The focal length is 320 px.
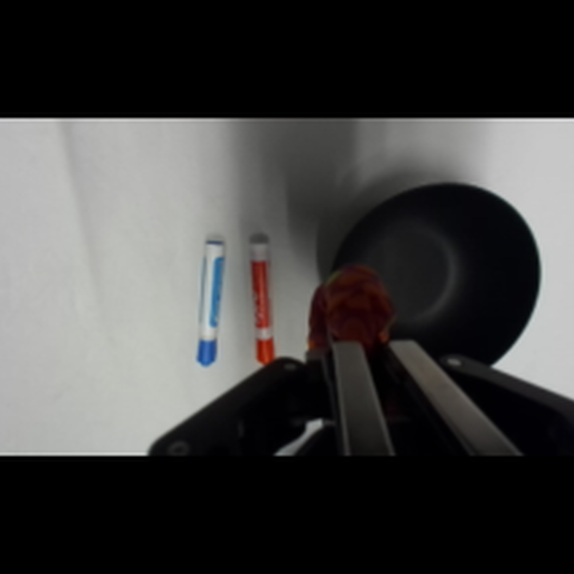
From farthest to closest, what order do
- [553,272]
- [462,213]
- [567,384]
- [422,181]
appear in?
1. [567,384]
2. [553,272]
3. [422,181]
4. [462,213]

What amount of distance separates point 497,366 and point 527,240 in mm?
162

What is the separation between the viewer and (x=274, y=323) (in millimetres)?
325

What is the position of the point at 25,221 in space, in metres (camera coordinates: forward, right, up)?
(0.288, -0.233, 0.059)

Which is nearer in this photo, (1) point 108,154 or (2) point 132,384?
(1) point 108,154

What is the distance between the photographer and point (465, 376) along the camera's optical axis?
100 mm

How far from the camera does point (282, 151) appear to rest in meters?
0.287

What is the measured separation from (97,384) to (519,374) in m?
0.449

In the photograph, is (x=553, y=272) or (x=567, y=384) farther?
(x=567, y=384)

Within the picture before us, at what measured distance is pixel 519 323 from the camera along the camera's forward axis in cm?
27.4

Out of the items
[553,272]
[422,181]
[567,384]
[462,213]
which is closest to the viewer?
[462,213]

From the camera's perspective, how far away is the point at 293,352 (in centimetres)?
33.4

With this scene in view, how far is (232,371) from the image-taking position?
336 millimetres

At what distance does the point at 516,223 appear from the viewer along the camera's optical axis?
0.826 ft

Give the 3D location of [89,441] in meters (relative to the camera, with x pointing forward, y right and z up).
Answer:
(0.346, -0.213, -0.167)

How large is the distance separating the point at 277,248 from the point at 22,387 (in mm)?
296

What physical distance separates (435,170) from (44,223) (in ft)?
1.170

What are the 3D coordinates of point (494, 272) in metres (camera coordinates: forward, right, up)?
(0.288, 0.184, 0.013)

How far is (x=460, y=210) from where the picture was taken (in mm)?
273

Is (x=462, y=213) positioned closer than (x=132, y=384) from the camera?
Yes

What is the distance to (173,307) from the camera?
315 millimetres

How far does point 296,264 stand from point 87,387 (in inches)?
9.81

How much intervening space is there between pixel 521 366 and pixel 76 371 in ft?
1.540
